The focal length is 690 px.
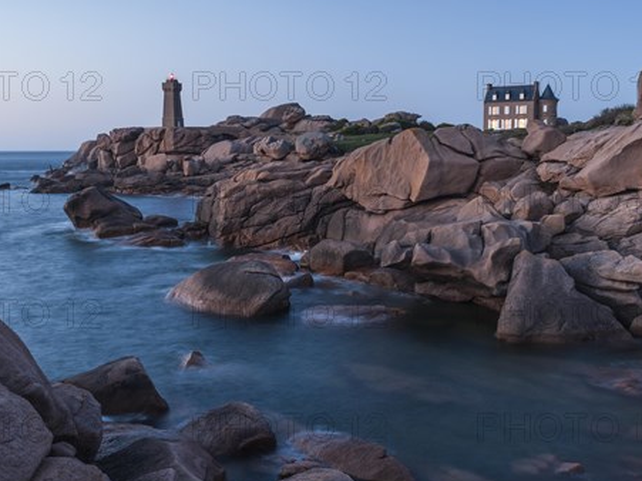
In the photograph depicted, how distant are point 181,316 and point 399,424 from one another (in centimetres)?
1147

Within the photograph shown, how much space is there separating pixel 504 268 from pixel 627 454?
32.1 feet

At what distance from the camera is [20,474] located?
6918mm

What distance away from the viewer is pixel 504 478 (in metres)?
12.8

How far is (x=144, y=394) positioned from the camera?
1548cm

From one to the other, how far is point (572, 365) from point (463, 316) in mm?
5592

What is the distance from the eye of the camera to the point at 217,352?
68.5 ft

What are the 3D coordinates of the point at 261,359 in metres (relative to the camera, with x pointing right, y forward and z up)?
(-1.74, 20.29, -3.48)

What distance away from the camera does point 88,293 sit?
3007 cm

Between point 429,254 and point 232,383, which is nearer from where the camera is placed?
point 232,383

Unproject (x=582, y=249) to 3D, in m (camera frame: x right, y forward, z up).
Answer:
(9.26, 24.33, -0.33)

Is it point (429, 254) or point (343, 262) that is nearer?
point (429, 254)

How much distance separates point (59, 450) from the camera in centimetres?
819

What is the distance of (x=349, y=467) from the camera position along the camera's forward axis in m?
12.4

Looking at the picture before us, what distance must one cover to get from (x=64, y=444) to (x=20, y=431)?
4.65 feet

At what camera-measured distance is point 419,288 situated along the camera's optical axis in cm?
2606

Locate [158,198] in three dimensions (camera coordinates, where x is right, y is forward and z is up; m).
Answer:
(-15.92, 68.24, 4.12)

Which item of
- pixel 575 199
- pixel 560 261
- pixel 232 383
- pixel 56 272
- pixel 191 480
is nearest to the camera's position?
pixel 191 480

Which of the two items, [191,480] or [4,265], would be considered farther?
[4,265]

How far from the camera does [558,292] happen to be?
819 inches

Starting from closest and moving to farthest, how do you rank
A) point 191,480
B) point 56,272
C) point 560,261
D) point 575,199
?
point 191,480 → point 560,261 → point 575,199 → point 56,272

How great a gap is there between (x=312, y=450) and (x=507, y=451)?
13.1ft

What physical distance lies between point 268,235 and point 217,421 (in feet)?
76.9
